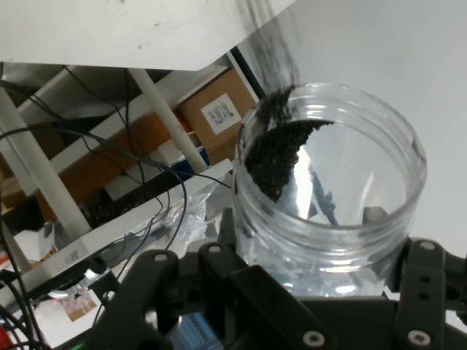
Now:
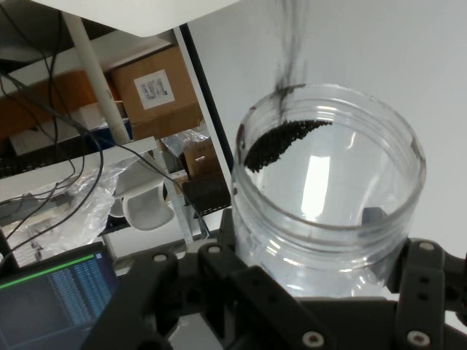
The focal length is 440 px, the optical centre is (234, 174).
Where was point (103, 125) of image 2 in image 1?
[181, 158]
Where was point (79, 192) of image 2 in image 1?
[173, 223]
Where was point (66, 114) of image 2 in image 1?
[146, 156]
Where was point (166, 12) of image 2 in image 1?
[213, 42]
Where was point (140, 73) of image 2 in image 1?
[205, 101]
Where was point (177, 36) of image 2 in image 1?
[231, 59]
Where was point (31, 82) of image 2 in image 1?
[110, 134]
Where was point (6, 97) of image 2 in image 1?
[92, 152]
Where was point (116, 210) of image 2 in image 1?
[210, 234]
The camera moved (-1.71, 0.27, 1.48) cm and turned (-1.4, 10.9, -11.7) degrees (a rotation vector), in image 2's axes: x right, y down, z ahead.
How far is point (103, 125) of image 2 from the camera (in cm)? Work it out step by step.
In image 1: (181, 158)
Lens distortion: small
With the camera's turn undone = (181, 158) rotated by (1.4, -10.9, 11.7) degrees = (99, 127)
Shift in x = 99 − 103 = -4 px, too small to triangulate
Estimated depth ≈ 129.3 cm
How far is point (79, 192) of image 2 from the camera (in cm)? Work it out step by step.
In image 1: (173, 223)
Lens distortion: small
With the camera's turn undone = (173, 223) rotated by (1.4, -10.9, 11.7) degrees = (77, 191)
Shift in x = 77 − 79 = -2 px, too small to triangulate
Estimated depth ≈ 183.8 cm
